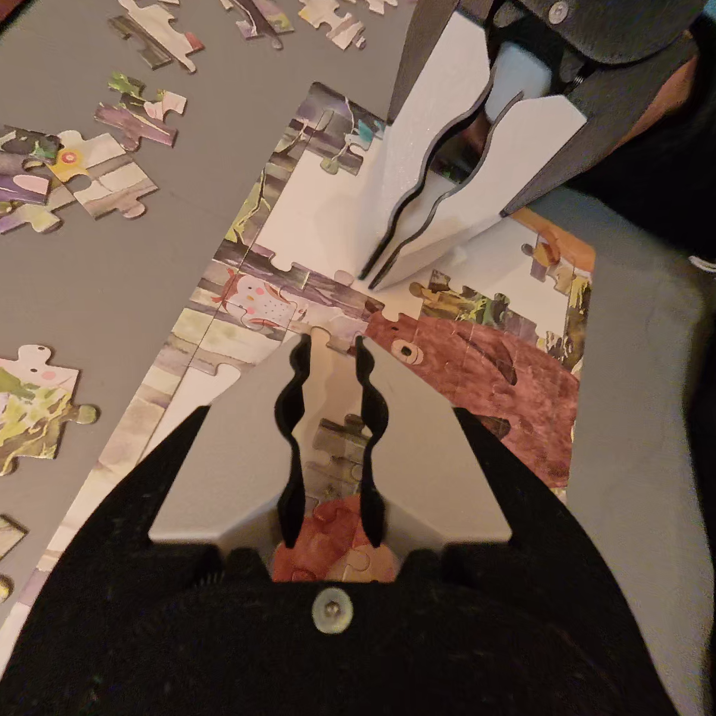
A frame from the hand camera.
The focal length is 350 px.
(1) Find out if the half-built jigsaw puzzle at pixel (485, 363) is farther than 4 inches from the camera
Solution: yes
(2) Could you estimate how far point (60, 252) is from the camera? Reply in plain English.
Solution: I'd estimate 5.5 inches.
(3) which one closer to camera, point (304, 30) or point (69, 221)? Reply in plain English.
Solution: The nearer one is point (69, 221).
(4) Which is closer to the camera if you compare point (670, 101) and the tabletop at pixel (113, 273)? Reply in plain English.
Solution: It looks like the tabletop at pixel (113, 273) is nearer.
